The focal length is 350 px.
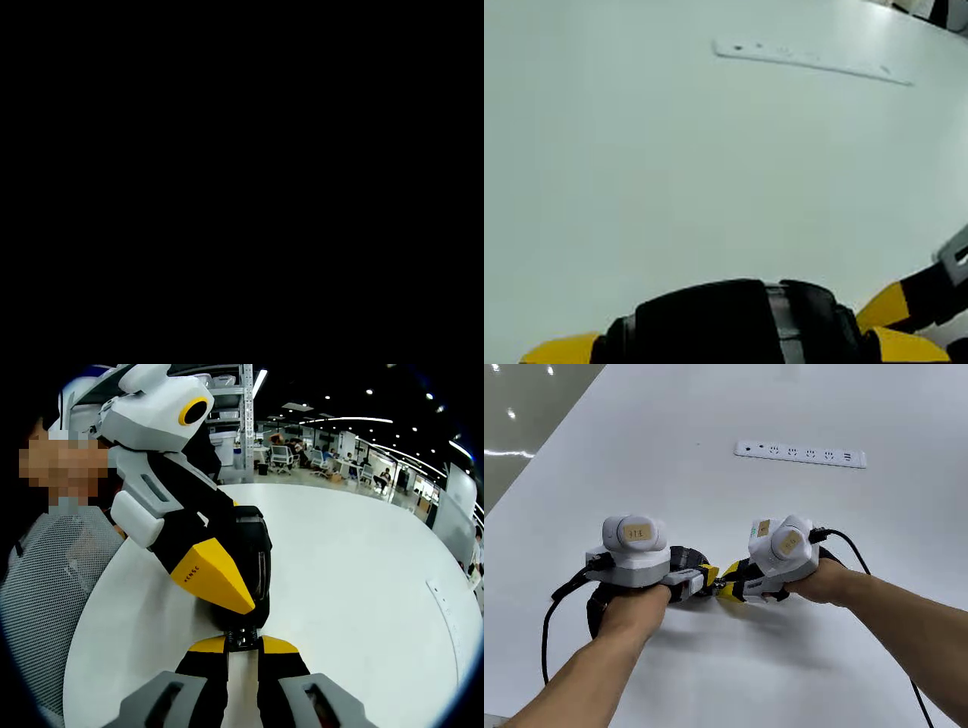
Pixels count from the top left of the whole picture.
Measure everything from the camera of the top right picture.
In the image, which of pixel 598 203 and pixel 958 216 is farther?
pixel 958 216

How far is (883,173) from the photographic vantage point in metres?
0.280

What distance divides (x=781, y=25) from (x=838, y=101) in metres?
0.242

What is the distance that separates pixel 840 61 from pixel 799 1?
1.178 feet

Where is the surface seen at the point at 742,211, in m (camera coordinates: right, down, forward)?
(0.011, 0.019, 0.224)

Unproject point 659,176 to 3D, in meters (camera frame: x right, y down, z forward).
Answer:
(-0.045, -0.003, 0.234)

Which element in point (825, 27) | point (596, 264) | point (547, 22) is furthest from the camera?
point (825, 27)

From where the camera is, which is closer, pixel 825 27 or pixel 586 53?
pixel 586 53

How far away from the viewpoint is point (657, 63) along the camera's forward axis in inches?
14.11

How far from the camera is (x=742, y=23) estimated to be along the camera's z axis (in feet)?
1.656

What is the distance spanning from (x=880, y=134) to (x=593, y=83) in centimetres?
29.0

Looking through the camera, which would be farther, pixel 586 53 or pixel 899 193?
pixel 586 53

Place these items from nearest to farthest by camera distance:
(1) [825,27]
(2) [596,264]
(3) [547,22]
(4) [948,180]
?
(2) [596,264] < (4) [948,180] < (3) [547,22] < (1) [825,27]

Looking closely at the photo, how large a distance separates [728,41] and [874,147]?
24.3 cm

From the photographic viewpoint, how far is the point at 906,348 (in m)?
0.086

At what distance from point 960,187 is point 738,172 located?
8.95 inches

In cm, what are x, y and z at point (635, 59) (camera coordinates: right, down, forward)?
(-10.0, -13.3, 35.8)

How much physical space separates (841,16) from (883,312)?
28.00 inches

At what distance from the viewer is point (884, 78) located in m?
0.452

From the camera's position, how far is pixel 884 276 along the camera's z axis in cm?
20.1

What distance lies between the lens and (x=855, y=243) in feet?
0.717

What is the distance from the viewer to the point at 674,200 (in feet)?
0.726

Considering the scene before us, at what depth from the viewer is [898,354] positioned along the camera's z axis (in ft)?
0.276
